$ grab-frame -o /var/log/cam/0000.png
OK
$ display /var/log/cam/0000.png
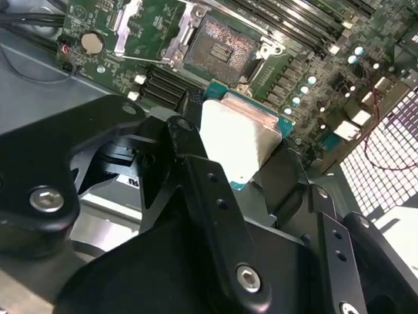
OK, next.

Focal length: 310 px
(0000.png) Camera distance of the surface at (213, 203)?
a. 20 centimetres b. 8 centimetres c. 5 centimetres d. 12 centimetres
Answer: b. 8 centimetres
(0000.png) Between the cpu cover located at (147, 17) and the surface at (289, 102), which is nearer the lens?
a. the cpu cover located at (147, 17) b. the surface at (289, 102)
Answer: a. the cpu cover located at (147, 17)
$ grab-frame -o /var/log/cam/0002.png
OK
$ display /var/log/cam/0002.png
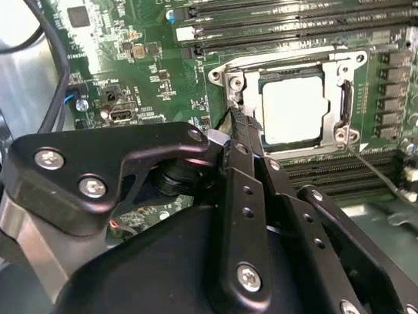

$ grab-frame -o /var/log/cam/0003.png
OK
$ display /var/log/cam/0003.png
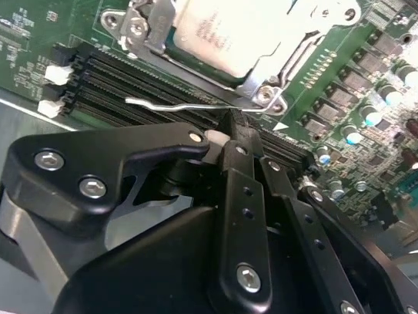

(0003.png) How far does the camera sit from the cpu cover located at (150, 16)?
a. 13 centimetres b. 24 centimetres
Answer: a. 13 centimetres
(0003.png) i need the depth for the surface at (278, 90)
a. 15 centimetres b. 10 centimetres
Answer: a. 15 centimetres
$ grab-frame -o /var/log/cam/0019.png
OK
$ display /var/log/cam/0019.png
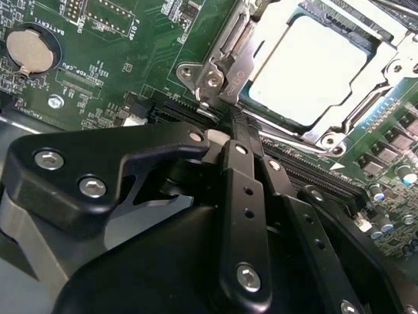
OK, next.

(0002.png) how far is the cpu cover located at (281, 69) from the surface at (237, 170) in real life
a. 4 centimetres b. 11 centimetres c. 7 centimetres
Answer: b. 11 centimetres
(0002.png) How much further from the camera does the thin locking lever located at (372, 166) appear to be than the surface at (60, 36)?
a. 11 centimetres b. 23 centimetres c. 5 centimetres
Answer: c. 5 centimetres
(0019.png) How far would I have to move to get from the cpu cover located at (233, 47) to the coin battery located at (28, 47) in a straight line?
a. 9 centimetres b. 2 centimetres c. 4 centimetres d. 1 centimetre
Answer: a. 9 centimetres
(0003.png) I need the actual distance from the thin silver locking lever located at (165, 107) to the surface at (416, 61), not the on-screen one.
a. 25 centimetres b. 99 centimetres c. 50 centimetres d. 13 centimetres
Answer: d. 13 centimetres
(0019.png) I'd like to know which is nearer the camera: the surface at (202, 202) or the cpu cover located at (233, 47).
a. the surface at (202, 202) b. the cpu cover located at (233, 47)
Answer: a. the surface at (202, 202)
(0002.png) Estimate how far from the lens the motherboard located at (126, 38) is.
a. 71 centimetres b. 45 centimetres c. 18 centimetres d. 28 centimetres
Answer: c. 18 centimetres
